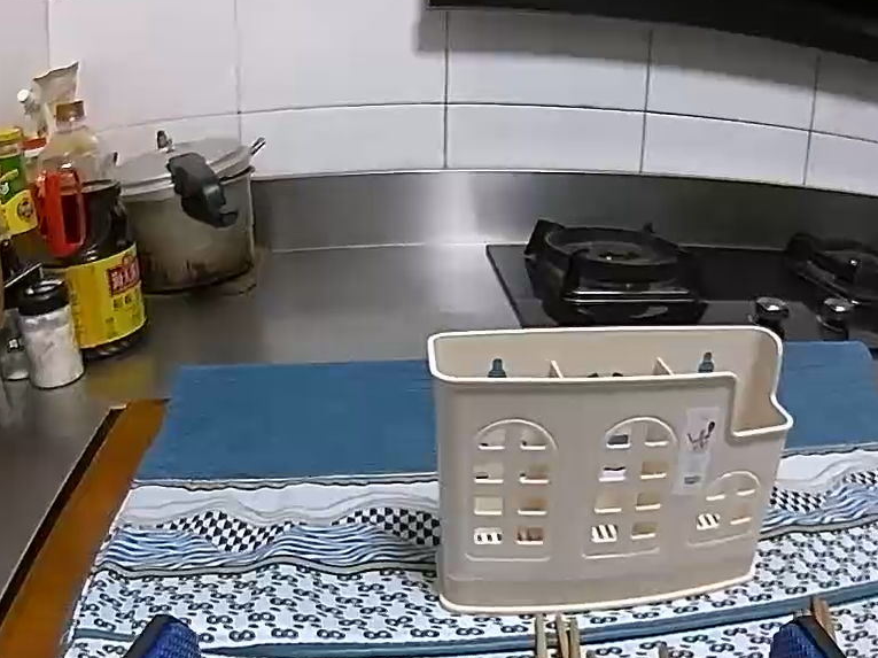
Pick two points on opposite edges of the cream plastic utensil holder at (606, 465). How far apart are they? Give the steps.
True span ≈ 15.5 cm
Edge pixels: (607, 328), (619, 604)
Apparent span = √((619 − 607)² + (604 − 328)²) = 276 px
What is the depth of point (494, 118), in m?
1.044
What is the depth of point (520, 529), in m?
0.362
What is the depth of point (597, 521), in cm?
36.1
